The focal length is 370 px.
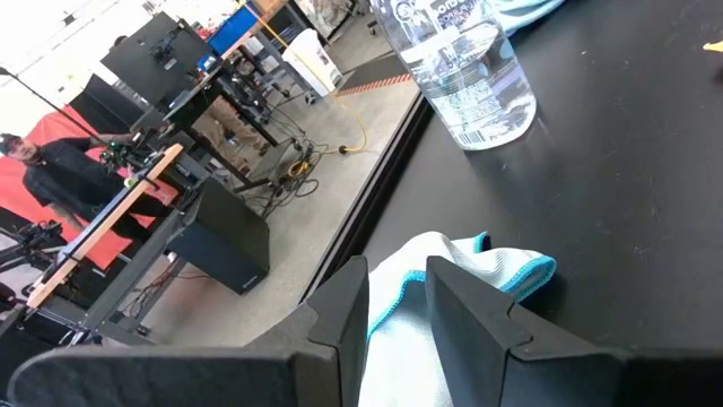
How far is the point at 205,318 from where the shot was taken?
2.51 m

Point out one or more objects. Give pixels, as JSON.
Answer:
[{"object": "clear spray bottle", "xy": [464, 68]}]

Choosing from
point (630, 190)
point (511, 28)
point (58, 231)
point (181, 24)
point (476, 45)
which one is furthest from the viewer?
point (181, 24)

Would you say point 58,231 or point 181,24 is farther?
point 181,24

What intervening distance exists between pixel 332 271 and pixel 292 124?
3.85 meters

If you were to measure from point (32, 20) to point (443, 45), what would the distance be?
15.245 ft

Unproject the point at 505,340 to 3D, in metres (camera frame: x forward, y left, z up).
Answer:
(0.060, -0.023, -0.022)

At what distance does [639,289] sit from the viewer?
188mm

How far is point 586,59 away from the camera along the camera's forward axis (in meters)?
0.33

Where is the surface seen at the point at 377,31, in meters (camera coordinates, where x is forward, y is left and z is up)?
(4.474, -0.165, 2.167)

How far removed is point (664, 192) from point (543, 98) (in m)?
0.15

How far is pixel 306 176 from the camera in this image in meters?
2.98

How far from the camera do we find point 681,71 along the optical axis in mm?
257

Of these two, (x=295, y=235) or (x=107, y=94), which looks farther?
(x=107, y=94)

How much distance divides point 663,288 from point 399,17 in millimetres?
240

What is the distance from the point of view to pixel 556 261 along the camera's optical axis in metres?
0.22

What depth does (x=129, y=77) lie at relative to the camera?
2544mm

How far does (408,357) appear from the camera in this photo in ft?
0.65
